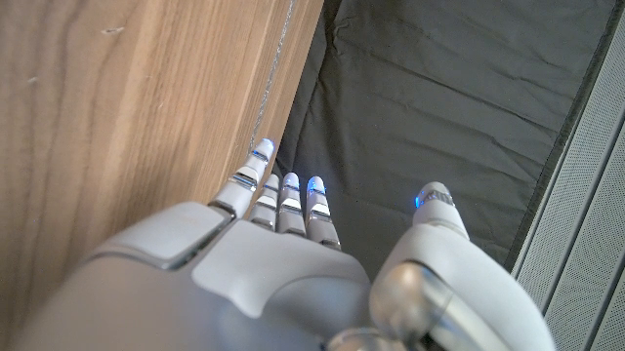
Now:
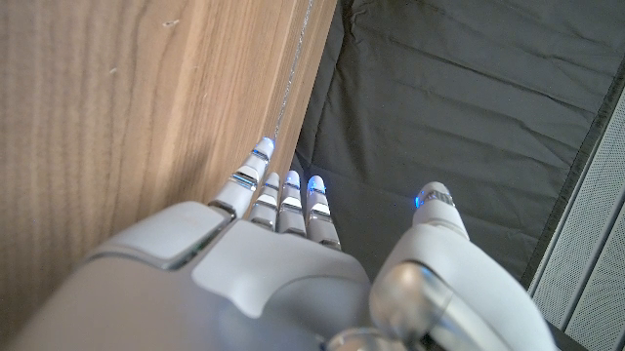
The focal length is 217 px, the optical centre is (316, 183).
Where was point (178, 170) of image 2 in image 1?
[126, 184]
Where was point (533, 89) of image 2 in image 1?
[503, 107]
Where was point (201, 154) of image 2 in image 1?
[157, 166]
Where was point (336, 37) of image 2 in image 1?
[318, 49]
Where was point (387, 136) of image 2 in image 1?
[367, 148]
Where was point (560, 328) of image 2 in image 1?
hidden
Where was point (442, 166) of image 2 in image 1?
[420, 178]
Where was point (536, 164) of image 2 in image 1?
[506, 178]
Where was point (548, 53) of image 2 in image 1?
[516, 74]
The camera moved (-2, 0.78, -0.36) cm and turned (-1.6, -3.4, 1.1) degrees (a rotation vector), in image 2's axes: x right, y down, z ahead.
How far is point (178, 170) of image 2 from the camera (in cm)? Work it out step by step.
In image 1: (126, 184)
Lens distortion: small
Corrected for the turn = (126, 184) rotated by (1.6, 3.4, -1.1) degrees = (148, 181)
Disparity in x = 148 - 178 = -30 px
Pixels from centre = 148 - 316 = -168 px
Depth = (focal length * move right - pixels from centre * move ahead) / disparity = (217 * (-2) - (-168) * (-0.36)) / (-30) = (-434 - 60.48) / (-30) = -494.48 / (-30) = 16.5 cm
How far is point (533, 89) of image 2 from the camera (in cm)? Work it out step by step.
In image 1: (503, 107)
Lens distortion: small, but non-square pixels can throw off triangulation
Estimated depth ≈ 61.0 cm
